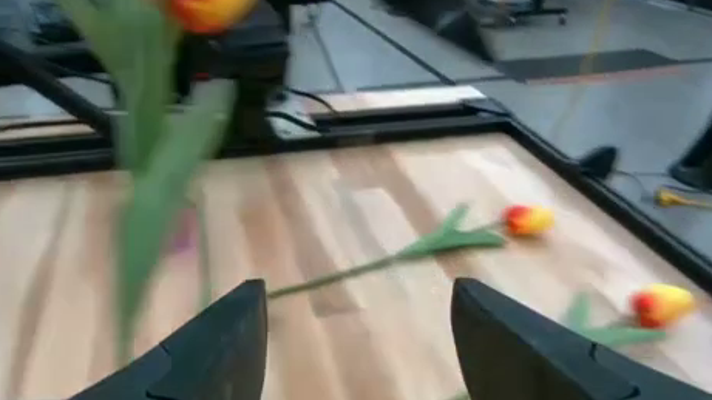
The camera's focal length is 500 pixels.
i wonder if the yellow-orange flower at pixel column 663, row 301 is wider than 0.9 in yes
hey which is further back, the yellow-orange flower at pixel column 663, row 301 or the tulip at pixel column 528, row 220 The tulip is the more distant one.
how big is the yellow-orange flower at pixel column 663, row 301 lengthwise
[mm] I'd guess 47 mm.
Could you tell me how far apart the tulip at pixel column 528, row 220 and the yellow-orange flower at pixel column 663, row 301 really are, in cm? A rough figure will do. I'd say 14 cm.
